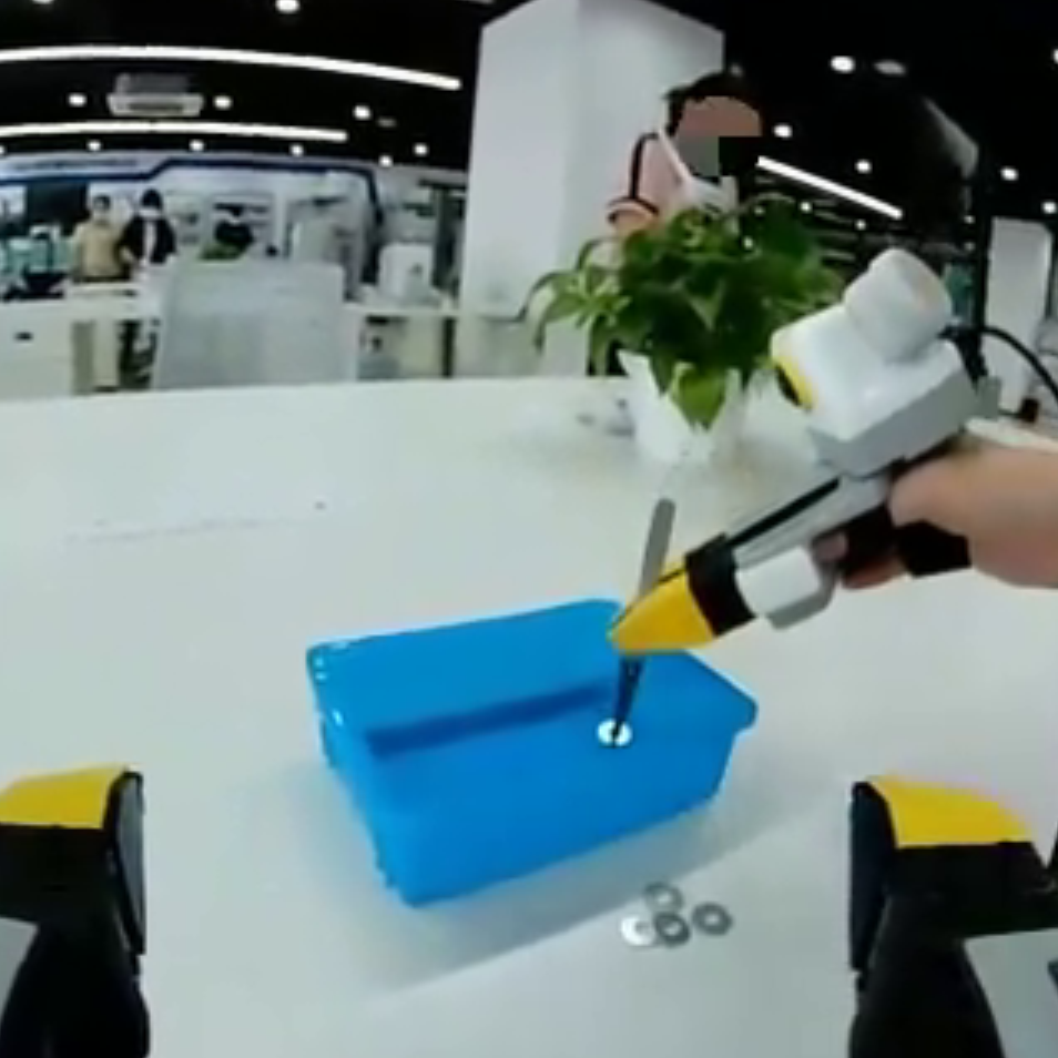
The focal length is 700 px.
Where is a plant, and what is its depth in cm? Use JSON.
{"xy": [690, 291], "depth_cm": 71.9}
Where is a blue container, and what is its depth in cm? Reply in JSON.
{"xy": [477, 766], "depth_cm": 30.3}
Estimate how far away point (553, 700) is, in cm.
35.5
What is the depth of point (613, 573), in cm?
53.3
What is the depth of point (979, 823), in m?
0.07
